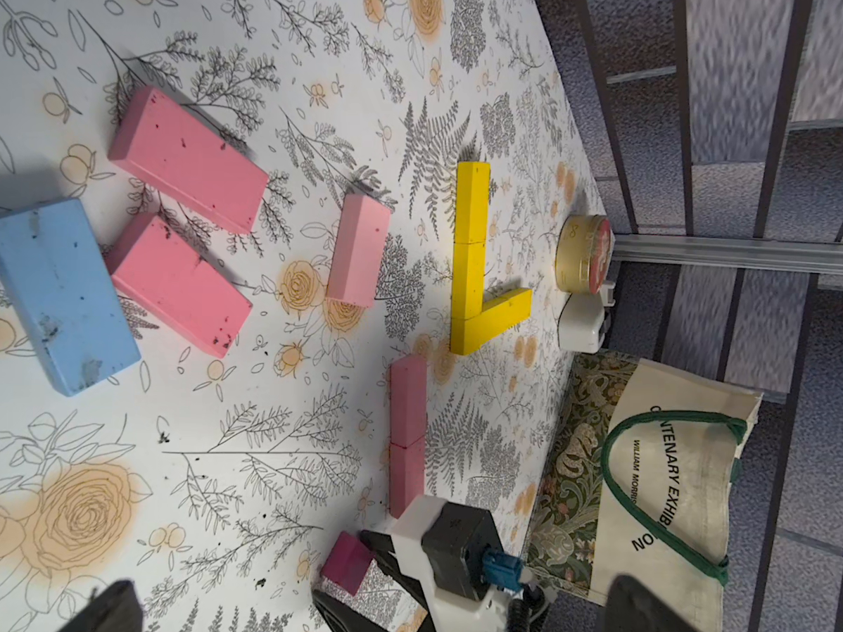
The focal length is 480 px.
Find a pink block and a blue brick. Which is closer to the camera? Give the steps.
Pink block: pixel (165, 146), depth ≈ 18.1 cm
Blue brick: pixel (43, 246), depth ≈ 15.5 cm
Comparison: 15.5 < 18.1
Answer: blue brick
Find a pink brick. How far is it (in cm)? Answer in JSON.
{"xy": [362, 231], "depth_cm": 27.8}
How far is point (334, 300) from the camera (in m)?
0.29
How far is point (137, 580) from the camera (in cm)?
21.5
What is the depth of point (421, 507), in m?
0.26
